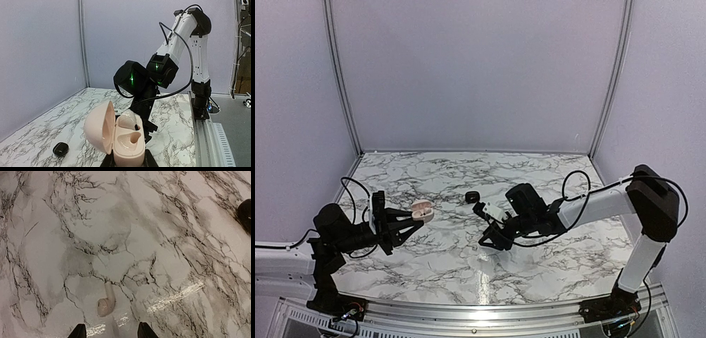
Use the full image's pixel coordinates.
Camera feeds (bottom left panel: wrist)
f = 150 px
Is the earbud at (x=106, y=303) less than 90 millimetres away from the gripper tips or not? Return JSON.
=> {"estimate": true}
